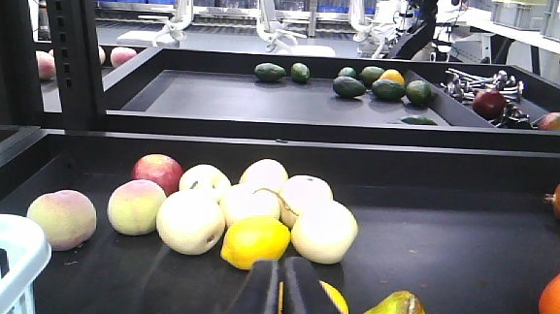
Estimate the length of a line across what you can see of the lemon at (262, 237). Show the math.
Physical span ≈ 8.6 cm
Edges: (221, 253), (286, 228)
Apparent span = √((286 − 221)² + (253 − 228)²) = 70 px
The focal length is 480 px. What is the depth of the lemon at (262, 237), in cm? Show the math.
Distance = focal length × physical span / apparent span = 480 × 8.6 / 70 = 59.0 cm
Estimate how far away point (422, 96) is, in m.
1.304
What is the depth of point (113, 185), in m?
0.803
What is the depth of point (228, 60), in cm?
156.1
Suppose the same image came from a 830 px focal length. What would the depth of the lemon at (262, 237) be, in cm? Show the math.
Distance = focal length × physical span / apparent span = 830 × 8.6 / 70 = 102.0 cm
